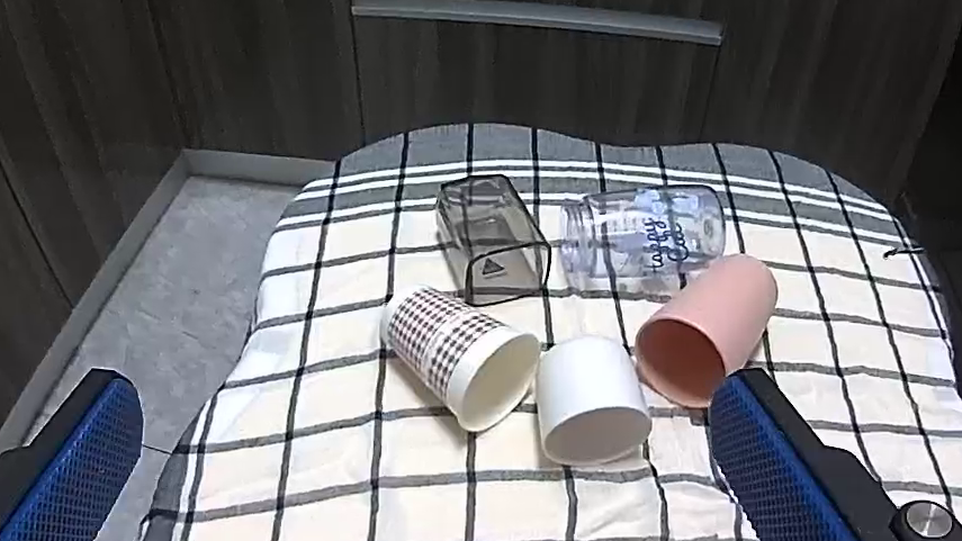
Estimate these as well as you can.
Which border of the image, left or right, is nearer to the pink cup at (707, 324)? -> right
To shift a zoomed-in viewing window from the patterned paper cup at (459, 358) over to the pink cup at (707, 324), would the window move right or left? -> right
